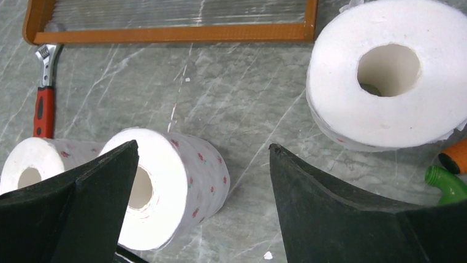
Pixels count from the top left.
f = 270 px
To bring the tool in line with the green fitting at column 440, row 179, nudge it right.
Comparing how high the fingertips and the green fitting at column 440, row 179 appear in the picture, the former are higher.
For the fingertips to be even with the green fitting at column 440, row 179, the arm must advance 3.0 cm.
